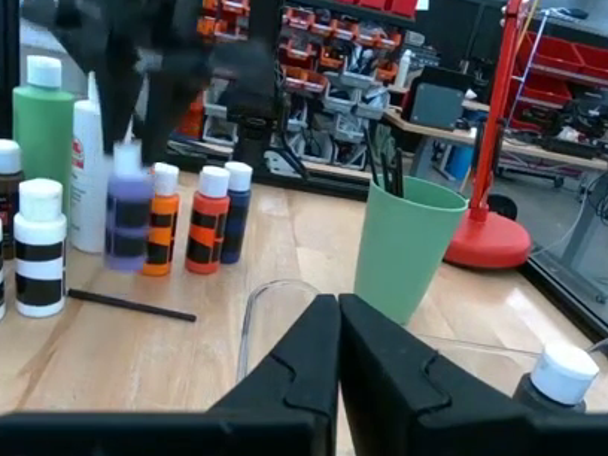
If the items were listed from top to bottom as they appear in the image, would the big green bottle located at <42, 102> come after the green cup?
no
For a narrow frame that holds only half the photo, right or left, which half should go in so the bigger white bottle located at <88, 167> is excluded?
right
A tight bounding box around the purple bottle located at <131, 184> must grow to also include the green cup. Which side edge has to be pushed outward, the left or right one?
right
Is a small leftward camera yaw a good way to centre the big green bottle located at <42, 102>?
yes
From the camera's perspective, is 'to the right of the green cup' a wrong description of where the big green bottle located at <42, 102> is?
yes
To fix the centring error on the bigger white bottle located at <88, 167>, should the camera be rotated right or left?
left
